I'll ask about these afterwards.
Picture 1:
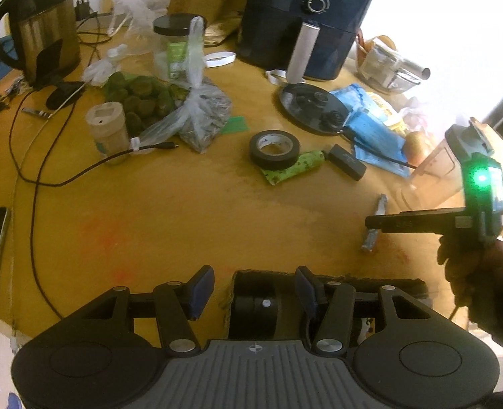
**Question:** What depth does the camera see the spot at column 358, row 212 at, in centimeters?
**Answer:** Roughly 34.4 centimetres.

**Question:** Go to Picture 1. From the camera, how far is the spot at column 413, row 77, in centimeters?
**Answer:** Roughly 42.7 centimetres.

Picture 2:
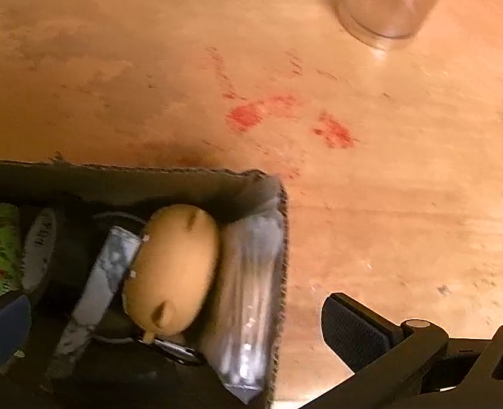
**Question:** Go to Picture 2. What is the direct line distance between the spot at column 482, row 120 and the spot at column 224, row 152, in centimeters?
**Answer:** Roughly 18.8 centimetres.

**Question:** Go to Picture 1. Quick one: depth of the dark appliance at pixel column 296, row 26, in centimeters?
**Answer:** Roughly 38.1 centimetres.

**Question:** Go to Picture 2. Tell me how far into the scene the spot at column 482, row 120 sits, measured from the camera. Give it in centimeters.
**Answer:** Roughly 29.1 centimetres.

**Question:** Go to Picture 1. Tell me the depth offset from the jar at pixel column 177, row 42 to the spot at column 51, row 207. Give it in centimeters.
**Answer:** Roughly -8.5 centimetres.

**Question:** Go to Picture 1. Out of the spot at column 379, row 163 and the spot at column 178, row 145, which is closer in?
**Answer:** The spot at column 178, row 145.

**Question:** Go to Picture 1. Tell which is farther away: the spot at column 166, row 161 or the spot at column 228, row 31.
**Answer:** The spot at column 228, row 31.

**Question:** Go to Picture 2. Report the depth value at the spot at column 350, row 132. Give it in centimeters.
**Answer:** Roughly 29.0 centimetres.

